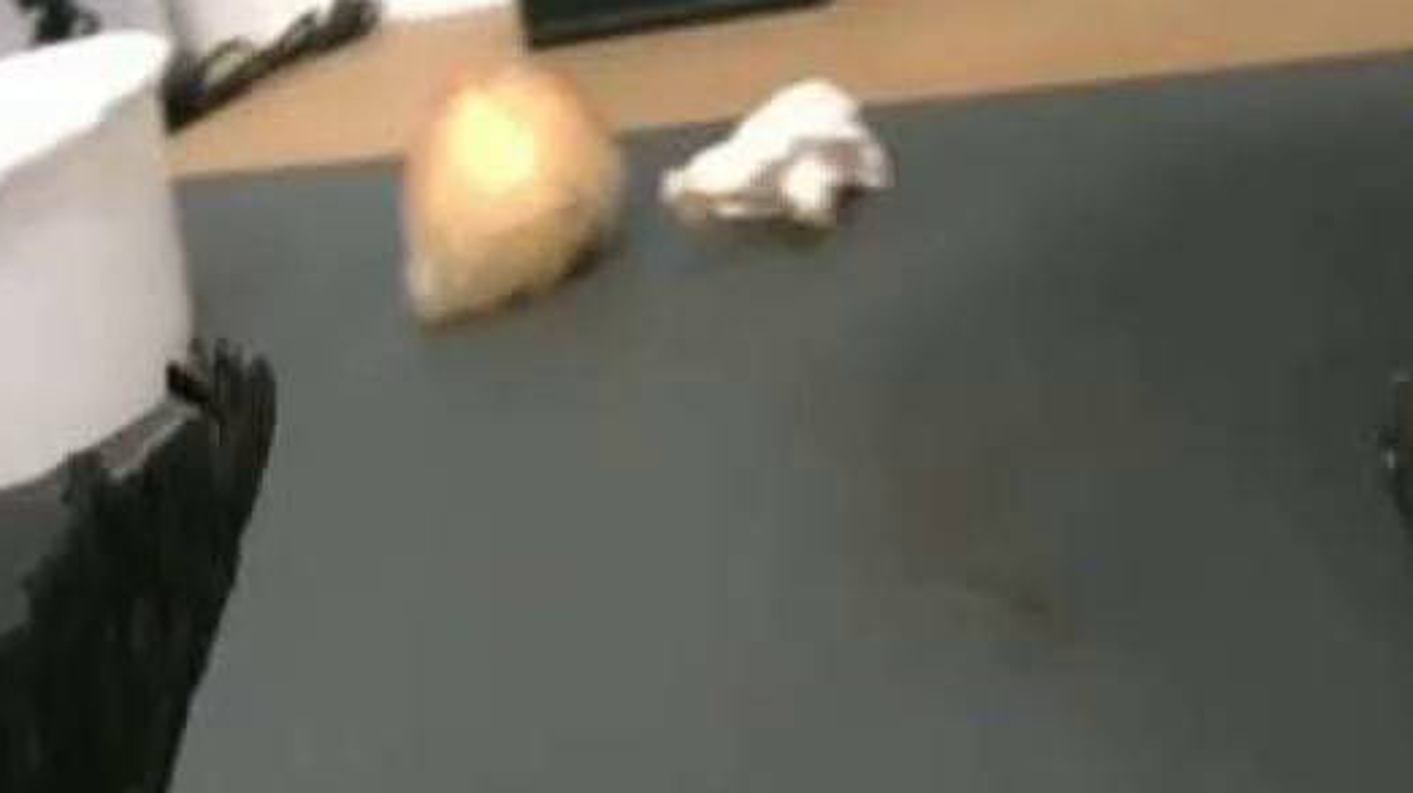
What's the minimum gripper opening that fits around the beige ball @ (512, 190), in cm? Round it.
~8cm
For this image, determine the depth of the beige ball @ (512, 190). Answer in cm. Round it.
~47cm
